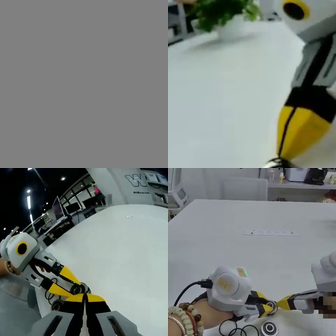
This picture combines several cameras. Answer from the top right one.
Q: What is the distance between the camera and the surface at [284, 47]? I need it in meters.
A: 0.56 m
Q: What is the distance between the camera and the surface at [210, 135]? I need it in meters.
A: 0.20 m
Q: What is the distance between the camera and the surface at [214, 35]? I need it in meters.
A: 1.10 m
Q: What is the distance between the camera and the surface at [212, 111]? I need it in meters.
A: 0.25 m
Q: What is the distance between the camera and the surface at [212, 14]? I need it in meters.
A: 0.69 m
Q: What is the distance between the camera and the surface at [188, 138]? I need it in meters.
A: 0.20 m
